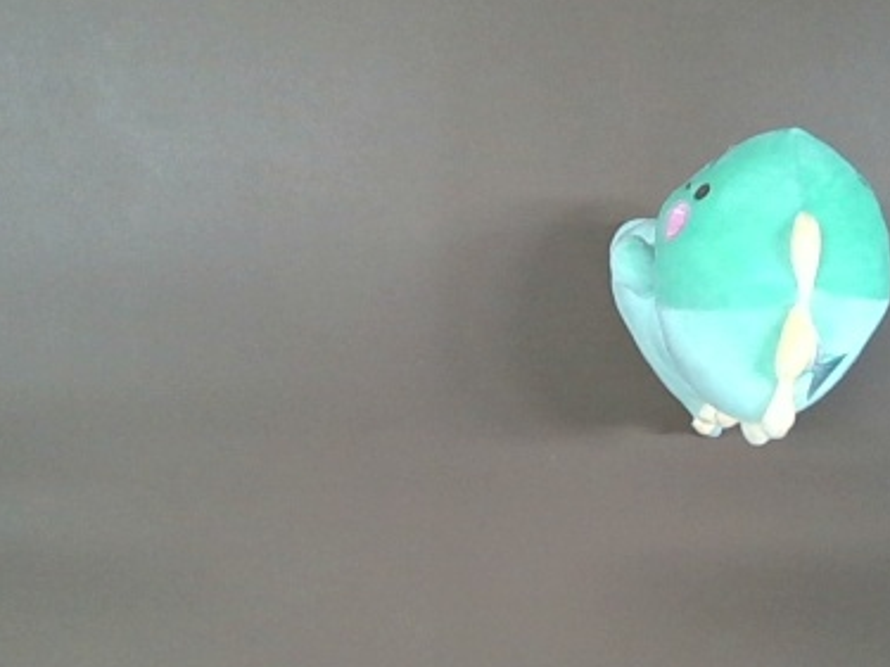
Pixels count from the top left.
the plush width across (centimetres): 10.9
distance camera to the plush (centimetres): 37.8
